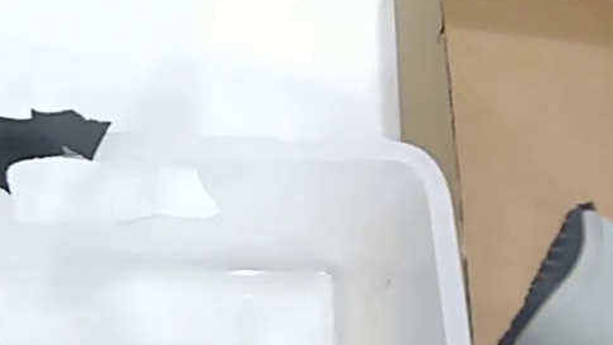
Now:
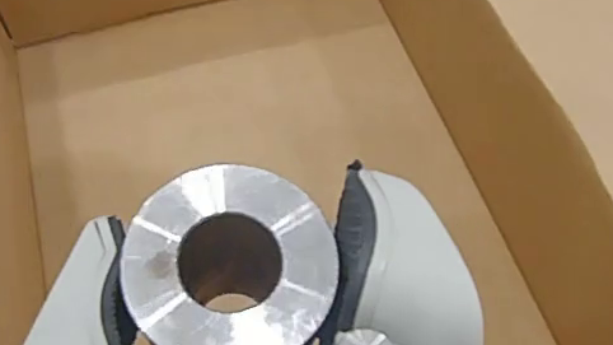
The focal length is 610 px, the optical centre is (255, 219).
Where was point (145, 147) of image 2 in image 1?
[499, 93]
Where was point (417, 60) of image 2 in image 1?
out of view
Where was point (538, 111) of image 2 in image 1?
out of view
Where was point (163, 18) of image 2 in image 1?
out of view
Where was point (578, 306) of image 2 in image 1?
out of view
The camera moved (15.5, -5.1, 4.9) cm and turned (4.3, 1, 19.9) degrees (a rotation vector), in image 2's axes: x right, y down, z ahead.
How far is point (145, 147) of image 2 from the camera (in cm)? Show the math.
Match in image 1: (499, 93)
Lens distortion: small
Without the rotation = (499, 93) rotated by (-4.3, -1, -19.9) degrees = (435, 68)
Parallax in x = 435 - 145 = 290 px
Pixels from centre = 435 - 255 = 180 px
Depth = (focal length * move right - pixels from centre * move ahead) / parallax = (610 * 15.5 - 180 * 4.9) / 290 = (9455 - 882) / 290 = 8573 / 290 = 29.6 cm
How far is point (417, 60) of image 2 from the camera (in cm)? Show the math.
Match in image 1: out of view, so can't triangulate
Estimated depth: about 30.4 cm
